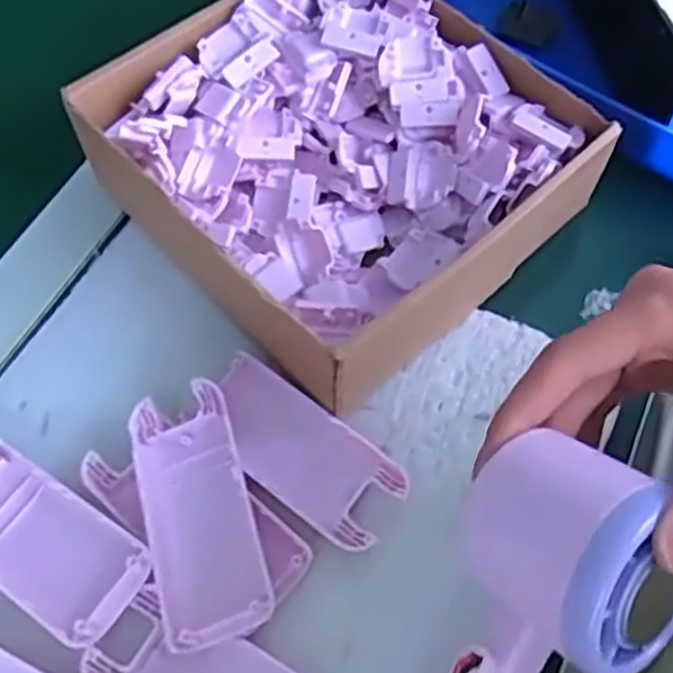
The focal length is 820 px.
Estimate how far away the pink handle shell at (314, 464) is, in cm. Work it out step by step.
Edges: (229, 370), (403, 497)
True size ≈ 9.8 cm
Apparent size = sqrt((403 - 229)^2 + (497 - 370)^2) = 215 px
Distance = focal length * true size / apparent size = 820 * 9.8 / 215 = 37.4 cm
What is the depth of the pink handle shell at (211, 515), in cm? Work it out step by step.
Edges: (146, 399), (208, 647)
True size ≈ 10.8 cm
Apparent size = sqrt((208 - 146)^2 + (647 - 399)^2) = 256 px
Distance = focal length * true size / apparent size = 820 * 10.8 / 256 = 34.6 cm
